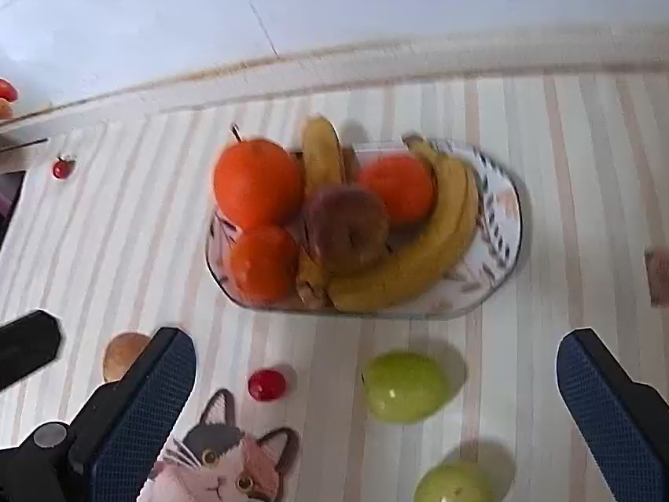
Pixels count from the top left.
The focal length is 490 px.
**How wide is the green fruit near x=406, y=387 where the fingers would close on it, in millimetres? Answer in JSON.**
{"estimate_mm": 56}

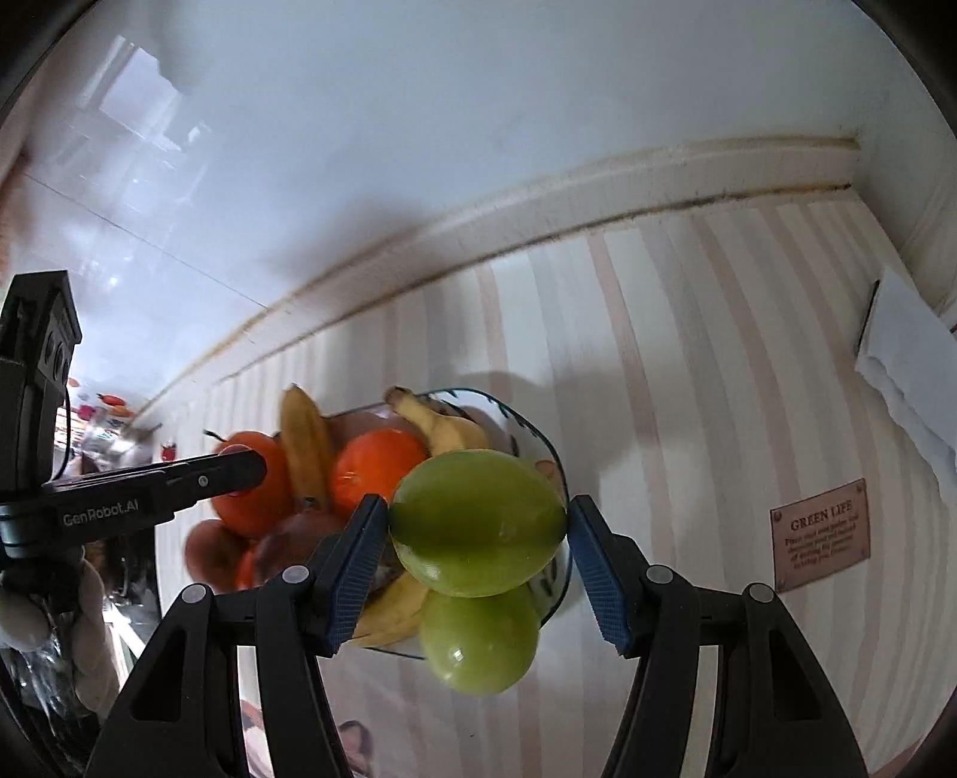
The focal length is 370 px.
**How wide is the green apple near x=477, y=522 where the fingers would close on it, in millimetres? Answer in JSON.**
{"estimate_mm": 55}

